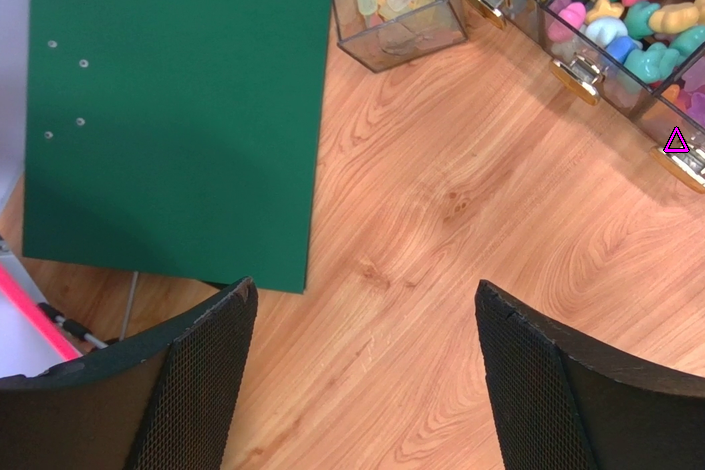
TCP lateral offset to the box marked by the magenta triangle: right: 18 cm
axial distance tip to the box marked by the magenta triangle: 12 cm
